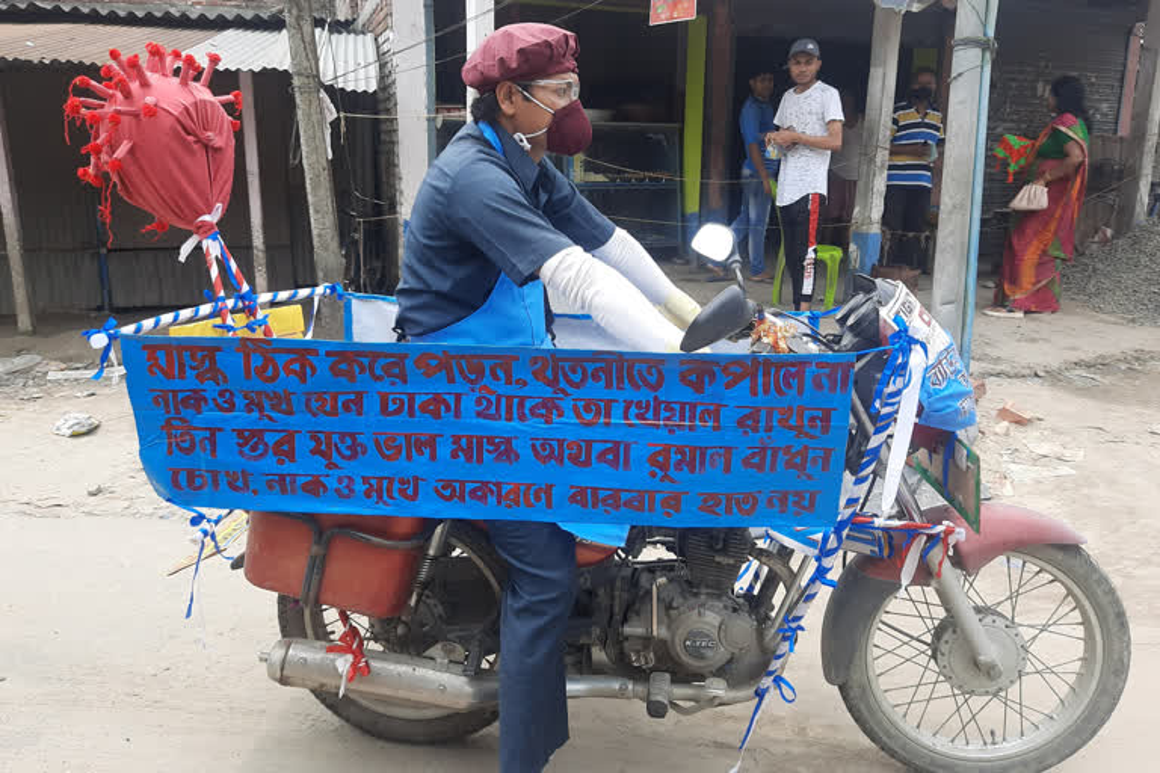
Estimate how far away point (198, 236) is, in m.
2.371
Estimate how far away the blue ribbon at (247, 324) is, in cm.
262.7
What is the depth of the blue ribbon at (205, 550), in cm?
228.3
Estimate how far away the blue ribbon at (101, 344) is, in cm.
206.1
